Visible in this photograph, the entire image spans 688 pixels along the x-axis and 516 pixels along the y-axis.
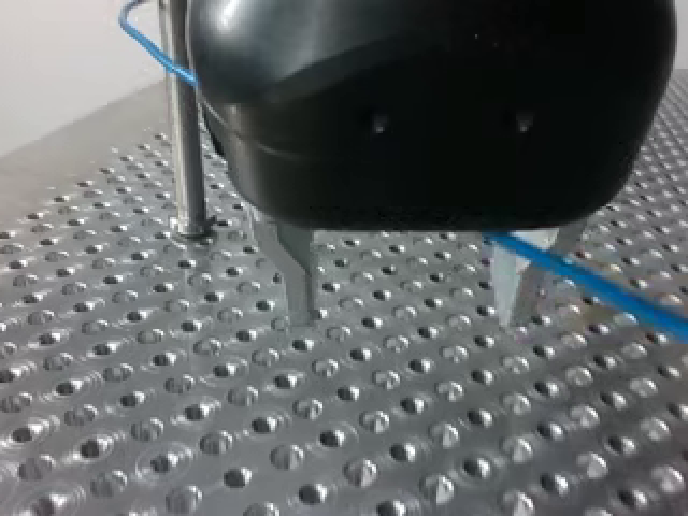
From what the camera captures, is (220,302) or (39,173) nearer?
(220,302)

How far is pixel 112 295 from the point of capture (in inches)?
9.49

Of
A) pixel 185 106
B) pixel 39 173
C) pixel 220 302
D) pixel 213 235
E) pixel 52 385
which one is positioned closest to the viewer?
pixel 52 385

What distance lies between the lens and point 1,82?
1350 millimetres

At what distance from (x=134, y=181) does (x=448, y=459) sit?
0.229 m

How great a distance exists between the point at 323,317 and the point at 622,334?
0.109m

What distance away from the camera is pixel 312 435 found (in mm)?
182

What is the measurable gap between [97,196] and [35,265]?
69mm

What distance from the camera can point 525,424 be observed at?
0.621ft

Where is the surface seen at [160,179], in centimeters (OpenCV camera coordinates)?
(-9.4, -4.0, 34.0)

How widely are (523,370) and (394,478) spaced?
0.067 meters

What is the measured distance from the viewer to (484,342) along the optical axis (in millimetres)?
229

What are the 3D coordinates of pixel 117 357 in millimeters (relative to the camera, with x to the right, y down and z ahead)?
(-72, 32, 209)

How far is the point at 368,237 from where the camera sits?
29.2 centimetres

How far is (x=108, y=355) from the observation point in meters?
0.210

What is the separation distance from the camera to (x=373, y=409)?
0.192 meters

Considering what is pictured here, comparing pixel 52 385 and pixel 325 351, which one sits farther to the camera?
pixel 325 351

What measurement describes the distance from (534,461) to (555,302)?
0.089 metres

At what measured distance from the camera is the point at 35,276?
25.1 cm

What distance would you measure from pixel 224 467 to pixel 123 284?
0.104 m

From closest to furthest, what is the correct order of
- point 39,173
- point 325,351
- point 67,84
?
point 325,351 < point 39,173 < point 67,84

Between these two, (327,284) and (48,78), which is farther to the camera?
(48,78)

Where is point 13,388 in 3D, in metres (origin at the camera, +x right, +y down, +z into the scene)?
(-0.097, 0.038, 0.194)
